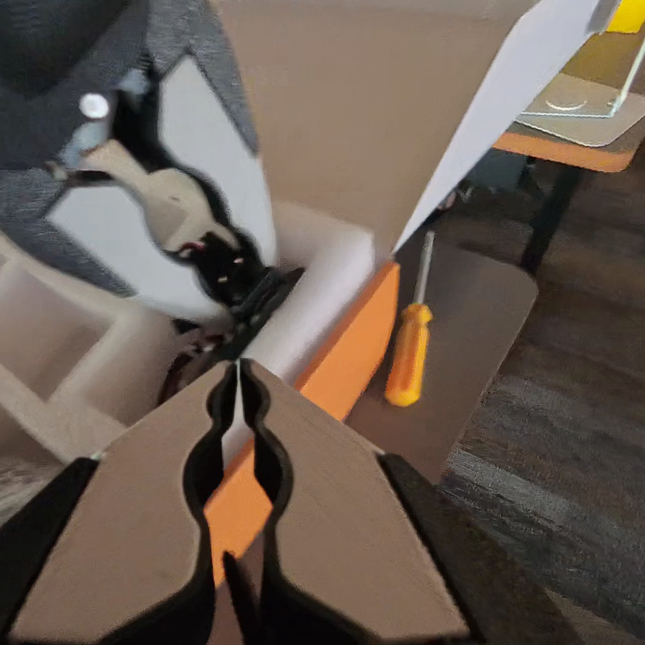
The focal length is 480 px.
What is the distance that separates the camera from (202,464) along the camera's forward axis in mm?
92

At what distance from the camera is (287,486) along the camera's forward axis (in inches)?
3.32

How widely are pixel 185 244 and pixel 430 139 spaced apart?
0.17 m

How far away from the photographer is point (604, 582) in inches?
47.23

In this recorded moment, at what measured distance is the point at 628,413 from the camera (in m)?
1.52

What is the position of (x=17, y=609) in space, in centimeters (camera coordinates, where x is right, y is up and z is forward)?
(-4.2, -3.9, 5.4)

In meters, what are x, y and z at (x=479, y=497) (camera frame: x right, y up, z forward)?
(0.416, -0.494, 1.338)

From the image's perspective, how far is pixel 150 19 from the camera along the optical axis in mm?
154

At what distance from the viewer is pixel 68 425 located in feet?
0.62

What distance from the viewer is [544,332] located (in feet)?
5.66

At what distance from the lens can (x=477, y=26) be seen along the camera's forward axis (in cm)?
44.3

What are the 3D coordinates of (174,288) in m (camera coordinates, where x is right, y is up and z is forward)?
(-0.060, 0.012, 0.188)

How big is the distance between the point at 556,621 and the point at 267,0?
1.876ft

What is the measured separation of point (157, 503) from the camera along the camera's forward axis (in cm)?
7.6
